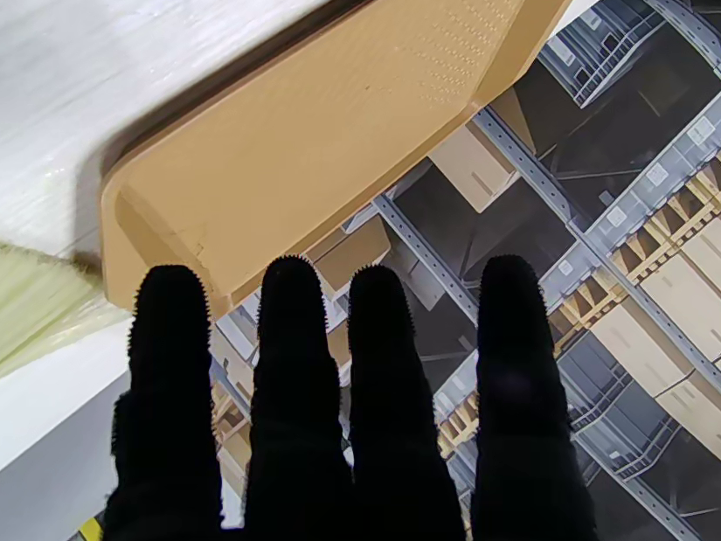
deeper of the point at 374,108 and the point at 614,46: the point at 614,46
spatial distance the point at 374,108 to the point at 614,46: 449 mm
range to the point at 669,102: 603 mm
